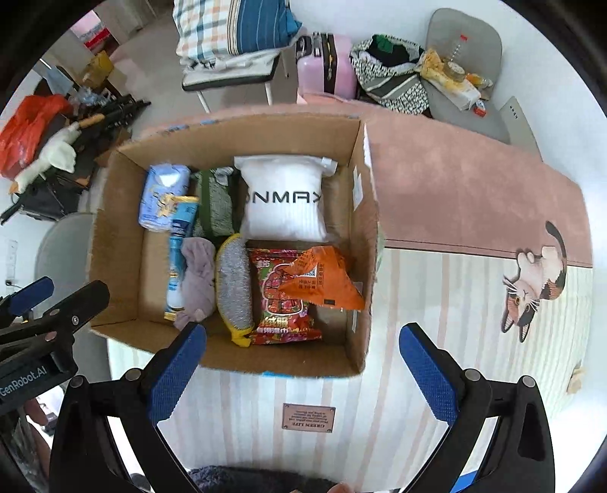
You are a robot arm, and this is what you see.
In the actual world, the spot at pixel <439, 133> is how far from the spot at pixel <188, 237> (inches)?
A straight line from the spot at pixel <439, 133> to the spot at pixel <188, 237> would be 16.9in long.
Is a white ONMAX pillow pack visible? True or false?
True
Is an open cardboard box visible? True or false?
True
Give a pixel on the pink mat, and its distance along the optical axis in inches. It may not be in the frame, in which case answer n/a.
<467, 197>, 11.6in
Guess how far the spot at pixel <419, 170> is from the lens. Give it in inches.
The spot at pixel <419, 170> lies at roughly 12.0in from the camera.
